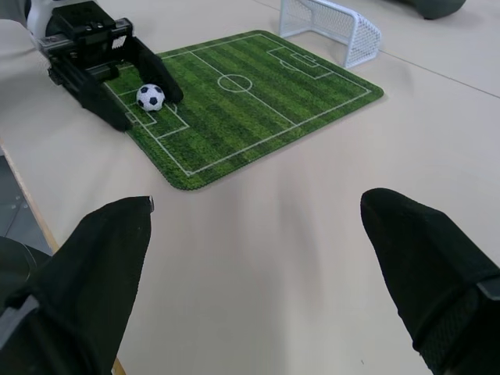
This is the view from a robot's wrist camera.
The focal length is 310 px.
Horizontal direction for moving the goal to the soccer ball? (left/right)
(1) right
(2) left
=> 2
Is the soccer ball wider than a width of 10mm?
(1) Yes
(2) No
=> 1
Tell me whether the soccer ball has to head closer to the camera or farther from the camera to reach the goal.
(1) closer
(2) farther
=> 2
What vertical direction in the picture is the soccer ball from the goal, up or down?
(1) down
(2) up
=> 1
